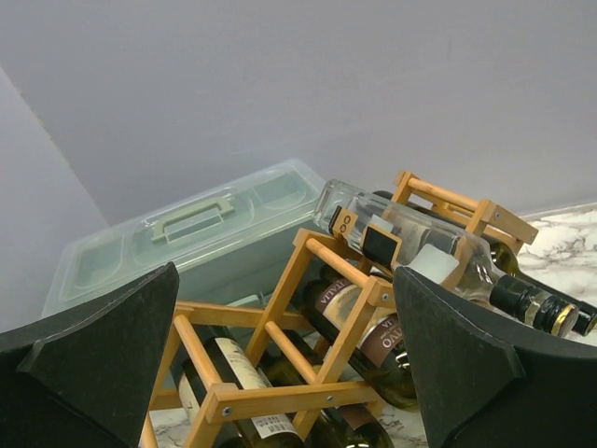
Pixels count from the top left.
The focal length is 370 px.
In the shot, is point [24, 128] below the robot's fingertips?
no

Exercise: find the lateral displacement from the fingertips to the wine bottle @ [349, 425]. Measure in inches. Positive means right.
2.0

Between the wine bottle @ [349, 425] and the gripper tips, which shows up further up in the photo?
the gripper tips

